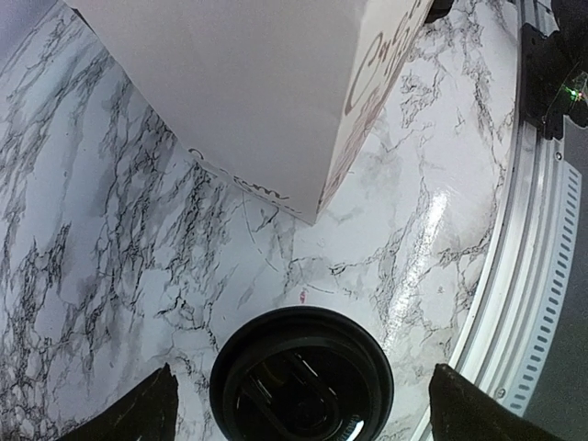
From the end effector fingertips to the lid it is 34 mm.
